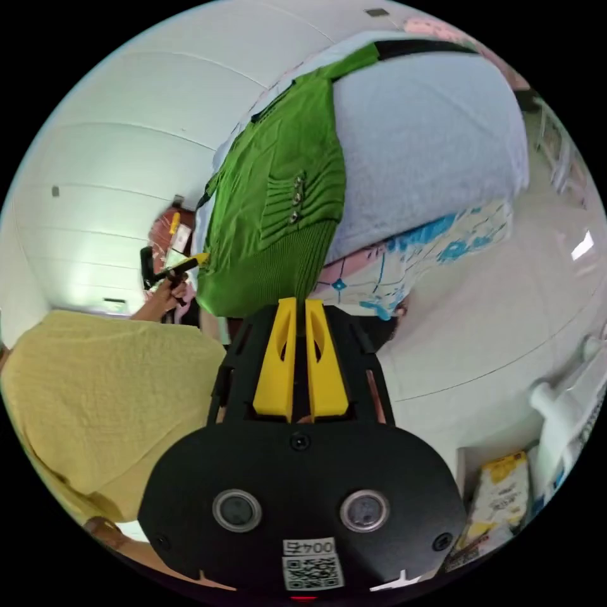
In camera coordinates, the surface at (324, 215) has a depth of 17 cm.
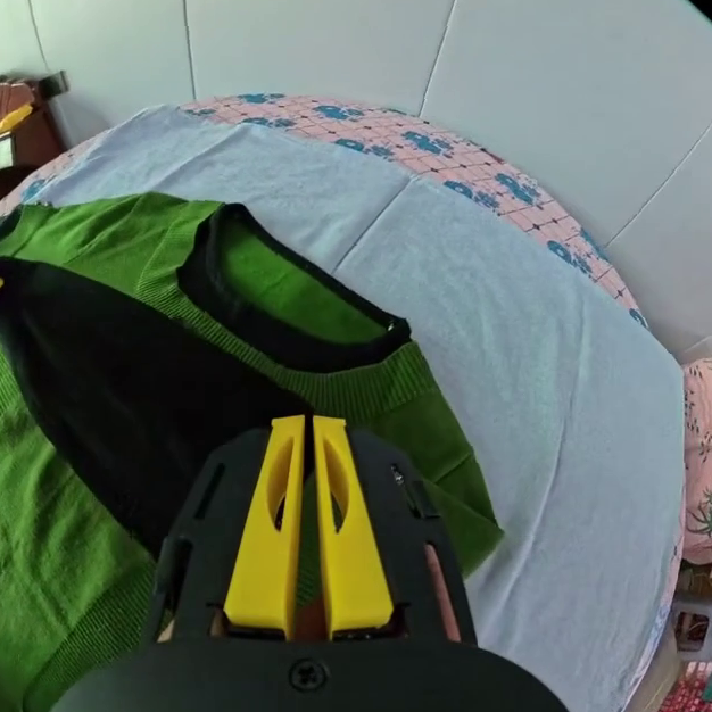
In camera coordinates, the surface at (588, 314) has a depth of 38 cm.
